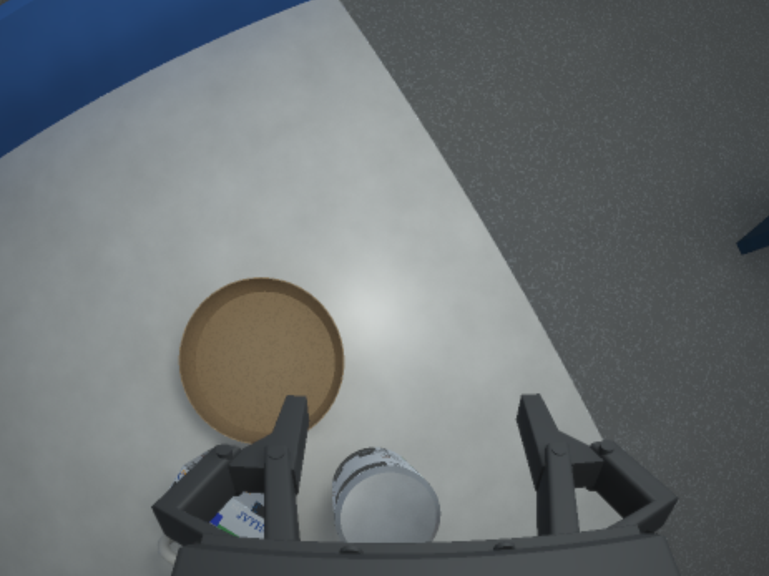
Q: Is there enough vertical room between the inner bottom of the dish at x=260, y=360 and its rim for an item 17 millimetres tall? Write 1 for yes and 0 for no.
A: 1
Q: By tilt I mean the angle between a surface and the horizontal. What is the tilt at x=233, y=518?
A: about 0°
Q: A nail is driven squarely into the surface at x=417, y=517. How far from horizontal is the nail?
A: about 90°
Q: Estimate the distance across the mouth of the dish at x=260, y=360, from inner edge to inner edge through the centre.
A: about 136 millimetres
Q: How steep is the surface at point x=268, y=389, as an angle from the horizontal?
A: about 0°
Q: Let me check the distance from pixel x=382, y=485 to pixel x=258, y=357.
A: about 171 millimetres
